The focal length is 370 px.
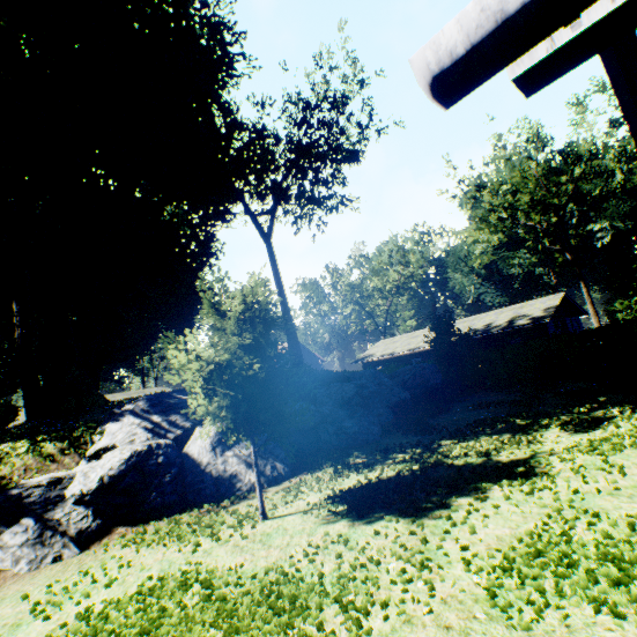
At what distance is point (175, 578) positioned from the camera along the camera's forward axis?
540 cm

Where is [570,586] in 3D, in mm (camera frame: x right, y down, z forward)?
(2301, 2450, 3290)

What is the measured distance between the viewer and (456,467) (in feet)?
26.5

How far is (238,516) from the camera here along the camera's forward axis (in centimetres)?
760

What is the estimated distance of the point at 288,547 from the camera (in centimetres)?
577

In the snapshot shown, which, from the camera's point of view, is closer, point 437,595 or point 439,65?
point 439,65

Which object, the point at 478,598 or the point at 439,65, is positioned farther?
the point at 478,598

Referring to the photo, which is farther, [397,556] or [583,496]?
[583,496]

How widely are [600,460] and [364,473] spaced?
4871mm

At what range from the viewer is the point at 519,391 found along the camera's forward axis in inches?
695

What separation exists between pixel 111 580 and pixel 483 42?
7736 mm

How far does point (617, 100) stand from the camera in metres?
6.56

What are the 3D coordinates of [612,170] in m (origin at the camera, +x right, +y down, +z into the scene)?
(27.48, -13.76, 34.28)

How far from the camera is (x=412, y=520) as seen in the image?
5.73 m

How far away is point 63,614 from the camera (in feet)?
16.8

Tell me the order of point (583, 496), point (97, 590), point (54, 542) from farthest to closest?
1. point (54, 542)
2. point (97, 590)
3. point (583, 496)

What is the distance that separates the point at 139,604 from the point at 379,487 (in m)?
4.59

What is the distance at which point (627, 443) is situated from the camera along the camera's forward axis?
645 cm

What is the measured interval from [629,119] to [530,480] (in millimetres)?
6759

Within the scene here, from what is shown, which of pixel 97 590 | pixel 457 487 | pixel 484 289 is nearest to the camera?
pixel 97 590

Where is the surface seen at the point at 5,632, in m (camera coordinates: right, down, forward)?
(-4.16, 4.19, 4.93)

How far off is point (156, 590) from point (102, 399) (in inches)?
744

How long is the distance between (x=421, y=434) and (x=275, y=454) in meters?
5.04
